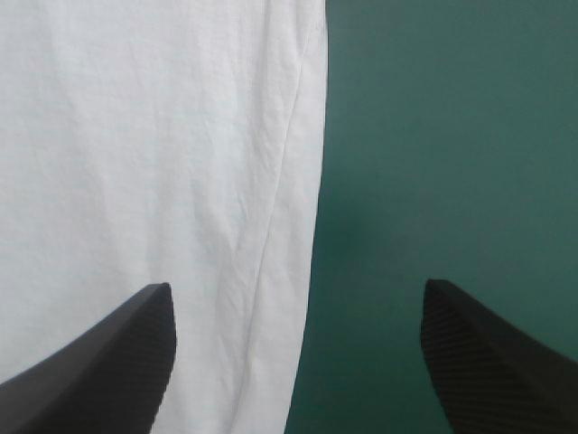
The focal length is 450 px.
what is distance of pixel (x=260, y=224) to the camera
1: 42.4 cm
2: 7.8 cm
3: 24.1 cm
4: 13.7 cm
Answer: 3
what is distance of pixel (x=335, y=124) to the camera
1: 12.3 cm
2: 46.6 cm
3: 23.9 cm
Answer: 3
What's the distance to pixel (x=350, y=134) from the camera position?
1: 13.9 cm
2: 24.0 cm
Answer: 2
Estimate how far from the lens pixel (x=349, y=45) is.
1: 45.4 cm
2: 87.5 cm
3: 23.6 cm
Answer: 3
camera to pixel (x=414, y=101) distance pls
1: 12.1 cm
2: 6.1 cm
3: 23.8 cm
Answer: 3
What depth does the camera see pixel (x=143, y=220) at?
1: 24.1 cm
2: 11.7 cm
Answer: 1
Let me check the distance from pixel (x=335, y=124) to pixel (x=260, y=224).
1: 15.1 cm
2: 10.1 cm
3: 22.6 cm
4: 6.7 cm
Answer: 4
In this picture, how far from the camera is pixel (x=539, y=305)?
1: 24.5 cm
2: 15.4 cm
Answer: 1
